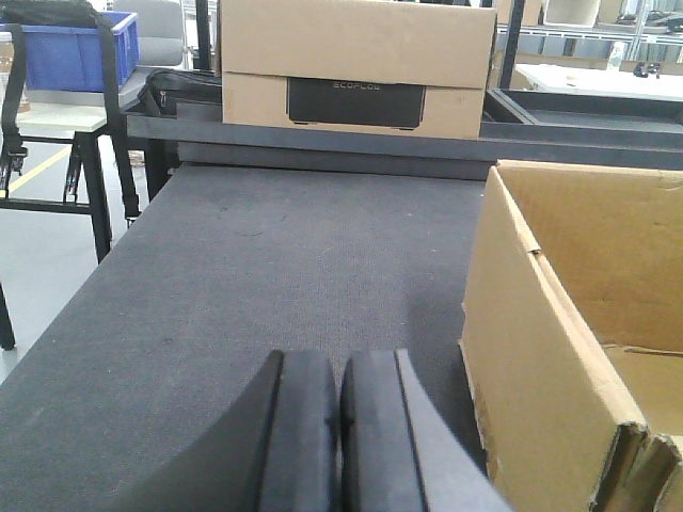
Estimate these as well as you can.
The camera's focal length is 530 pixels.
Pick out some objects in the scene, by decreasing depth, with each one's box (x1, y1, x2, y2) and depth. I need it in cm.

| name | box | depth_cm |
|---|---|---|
| black strap | [97, 19, 140, 221] | 139.0 |
| blue plastic crate | [23, 12, 139, 92] | 138.5 |
| black bag | [138, 69, 222, 117] | 136.5 |
| closed cardboard box | [222, 0, 495, 138] | 92.2 |
| closed cardboard box | [462, 162, 683, 512] | 25.6 |

